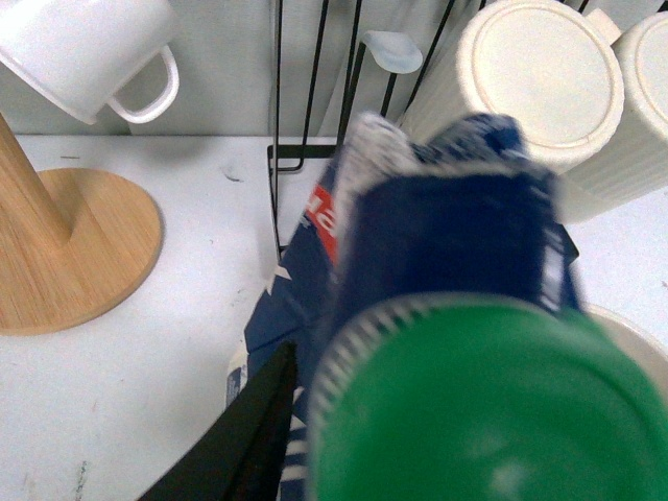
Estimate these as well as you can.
If I'm looking through this camera, how far away is the small white mug at pixel <89, 46>?
(A) 6.7 inches
(B) 3.7 inches
=> (A) 6.7 inches
is the spot at pixel <113, 391> further away than 4 inches from cam
(A) Yes
(B) No
=> (A) Yes
Please report the distance between the lens and the spot at pixel <367, 444>.
(A) 5.9 inches
(B) 2.7 inches
(C) 1.8 inches
(D) 4.0 inches
=> (B) 2.7 inches
is the green cap at pixel <484, 407> nearer to camera compared to the spot at pixel <509, 66>
(A) No
(B) Yes
=> (B) Yes
Is it the spot at pixel <434, 467> or the spot at pixel <346, 102> that's farther from the camera?
(A) the spot at pixel <346, 102>
(B) the spot at pixel <434, 467>
=> (A) the spot at pixel <346, 102>
What's the spatial distance between the small white mug at pixel <89, 46> and the green cap at pixel <484, 407>?
(A) 11.1 inches
(B) 7.7 inches
=> (B) 7.7 inches
How far into the scene is the spot at pixel <281, 276>, counting from the camera?
(A) 4.5 inches
(B) 36.9 inches
(C) 9.1 inches
(D) 18.3 inches
=> (A) 4.5 inches
How far off is the spot at pixel <281, 276> from the spot at pixel <113, 391>?
(A) 6.2 inches
(B) 1.4 inches
(C) 3.0 inches
=> (A) 6.2 inches
